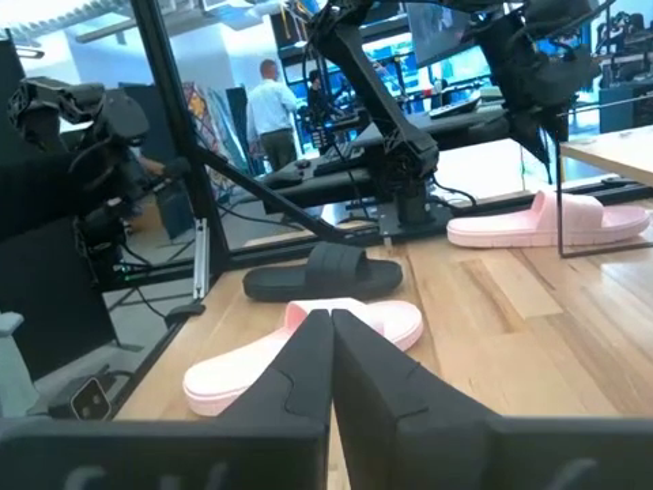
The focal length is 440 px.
Input: Does the camera see pixel (542, 240) from a shorter distance than pixel (70, 25)?
Output: yes
Input: How far off is pixel (554, 259) from whoever took this picture, in centimetres?
Output: 58.7 cm
Input: Next: pixel (46, 37) or pixel (532, 174), which is closer to the camera?
Output: pixel (532, 174)
Input: I'd like the distance from the camera to pixel (260, 51). (Unit: centimetres)
Output: 430.5 cm
Input: Range to pixel (343, 191), in centimetres?
Output: 108.8 cm
Input: Can you estimate how far pixel (70, 25) is from pixel (532, 174), in centimetres?
Output: 431.5 cm
